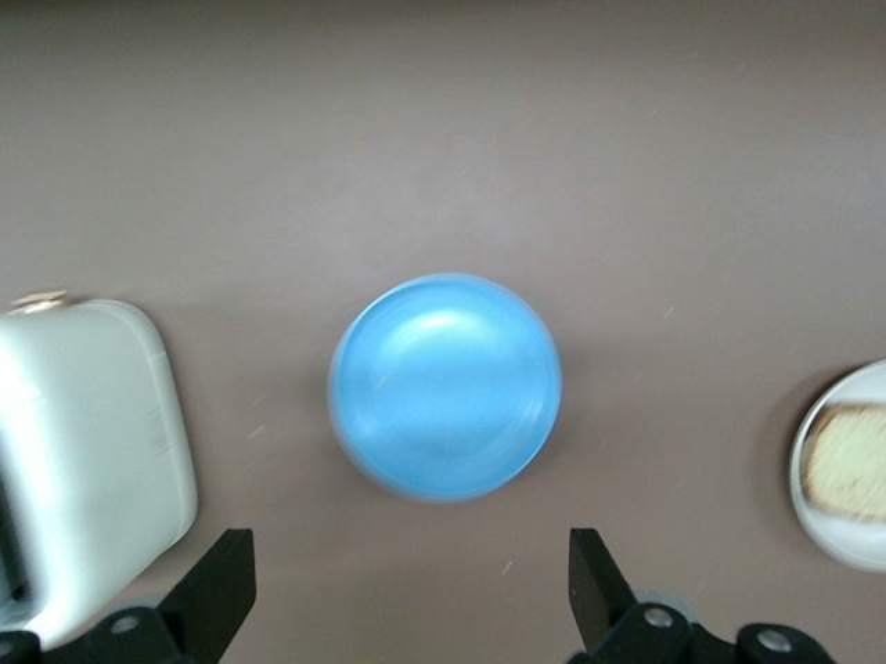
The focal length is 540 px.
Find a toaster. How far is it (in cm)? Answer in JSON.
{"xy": [86, 462], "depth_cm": 35.9}
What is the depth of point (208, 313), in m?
0.483
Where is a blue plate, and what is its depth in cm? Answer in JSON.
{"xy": [446, 386], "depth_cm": 48.6}
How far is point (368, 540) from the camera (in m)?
0.509
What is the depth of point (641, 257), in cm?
48.3
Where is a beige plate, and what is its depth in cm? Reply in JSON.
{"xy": [841, 534], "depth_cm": 49.8}
